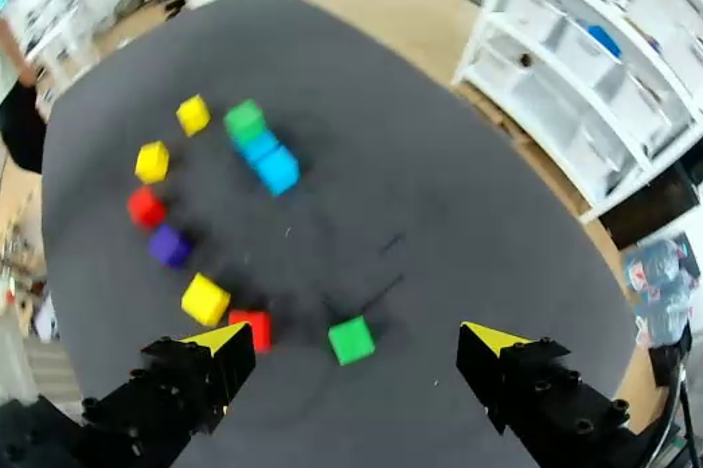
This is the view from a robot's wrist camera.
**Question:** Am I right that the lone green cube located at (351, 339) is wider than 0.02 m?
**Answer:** yes

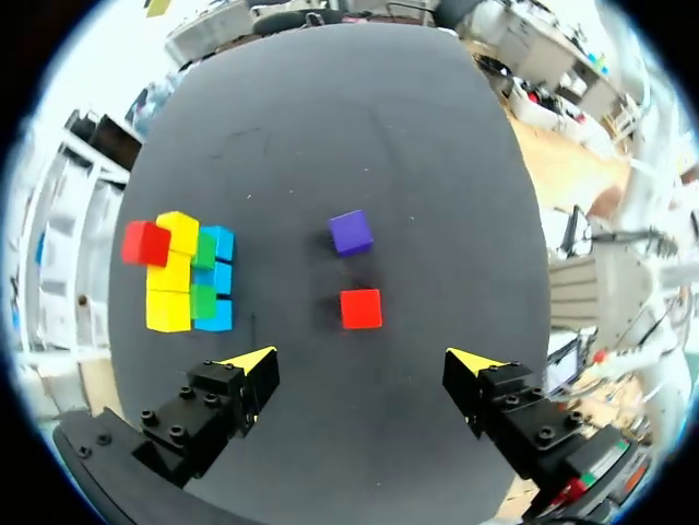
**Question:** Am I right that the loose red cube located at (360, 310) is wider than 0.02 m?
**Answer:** yes

